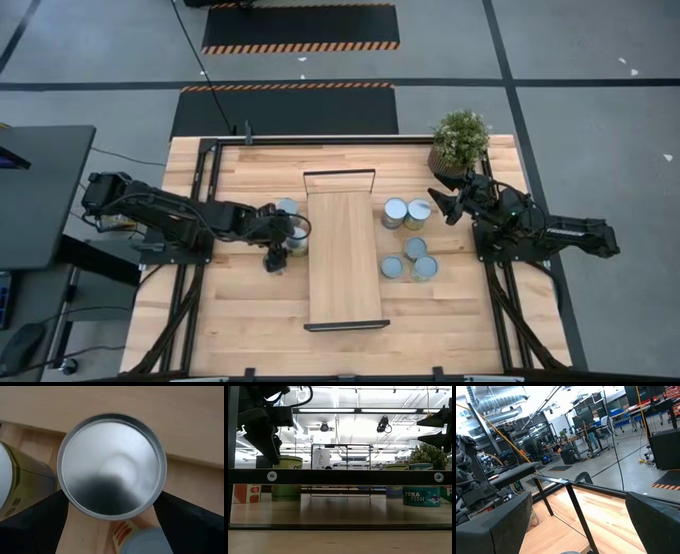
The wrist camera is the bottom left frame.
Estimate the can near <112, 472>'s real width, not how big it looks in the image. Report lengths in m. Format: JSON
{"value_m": 0.064}
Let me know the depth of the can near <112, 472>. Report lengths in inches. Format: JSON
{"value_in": 3.5}
